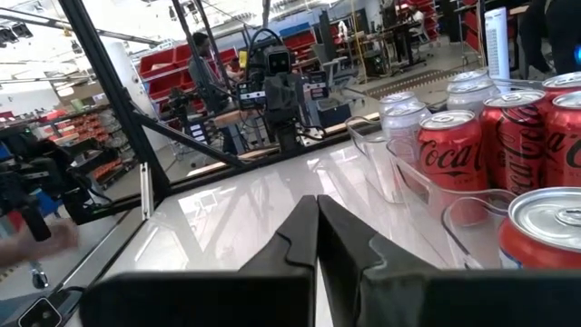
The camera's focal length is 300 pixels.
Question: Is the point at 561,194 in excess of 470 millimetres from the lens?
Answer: no

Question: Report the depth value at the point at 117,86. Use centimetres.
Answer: 68.4 centimetres

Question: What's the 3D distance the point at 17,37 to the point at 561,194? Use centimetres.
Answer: 565.4 centimetres

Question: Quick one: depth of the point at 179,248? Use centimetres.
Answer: 48.7 centimetres

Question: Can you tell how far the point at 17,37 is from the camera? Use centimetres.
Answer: 396.1 centimetres

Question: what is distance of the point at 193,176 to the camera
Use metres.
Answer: 0.845 metres

